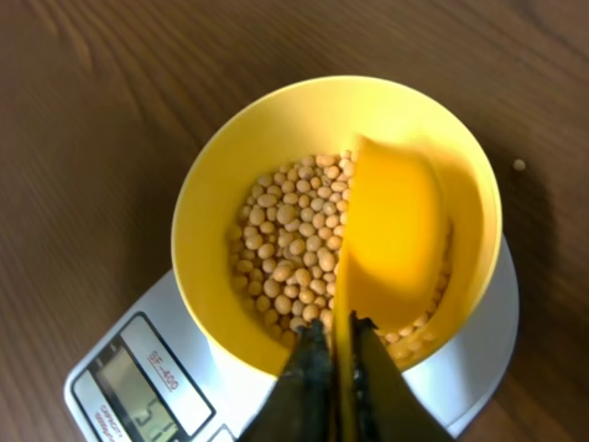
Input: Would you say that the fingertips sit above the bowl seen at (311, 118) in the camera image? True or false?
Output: false
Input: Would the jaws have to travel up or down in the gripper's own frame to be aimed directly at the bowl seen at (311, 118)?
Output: up
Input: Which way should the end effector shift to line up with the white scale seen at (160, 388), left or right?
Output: left
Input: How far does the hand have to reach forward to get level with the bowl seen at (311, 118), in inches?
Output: 4.2in
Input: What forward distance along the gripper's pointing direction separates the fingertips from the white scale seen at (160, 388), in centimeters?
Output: 7.1cm
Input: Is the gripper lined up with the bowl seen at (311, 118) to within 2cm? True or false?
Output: false
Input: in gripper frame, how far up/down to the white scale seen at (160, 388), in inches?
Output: down: 3.4in
